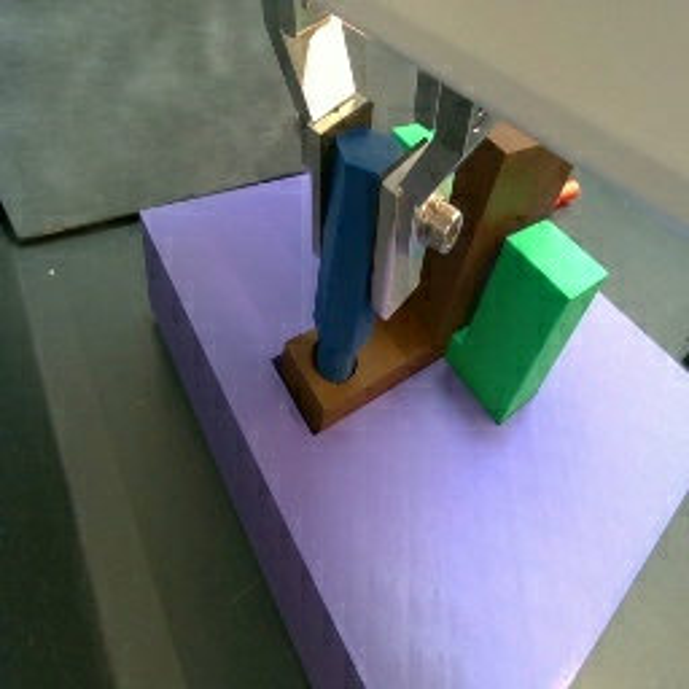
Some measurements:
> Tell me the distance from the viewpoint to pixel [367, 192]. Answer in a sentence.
The depth of pixel [367, 192] is 12.3 centimeters.
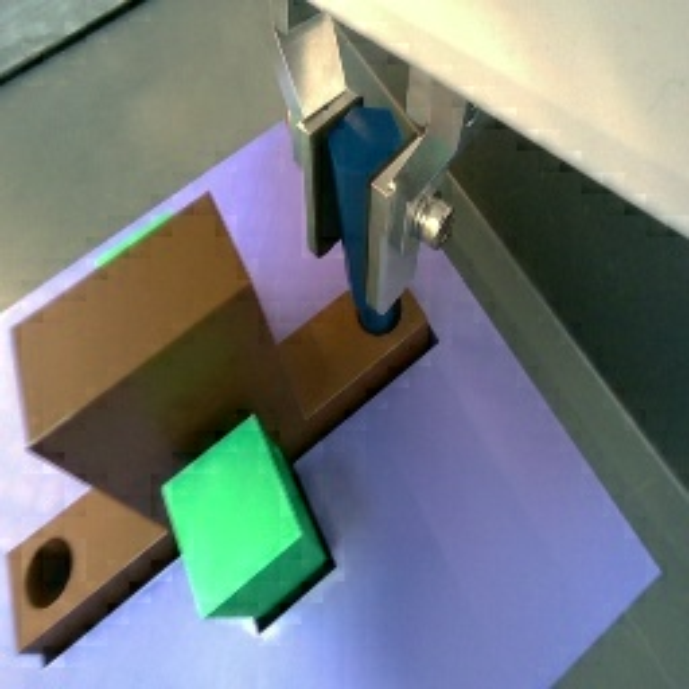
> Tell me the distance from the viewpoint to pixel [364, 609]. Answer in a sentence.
The depth of pixel [364, 609] is 15.1 centimeters.
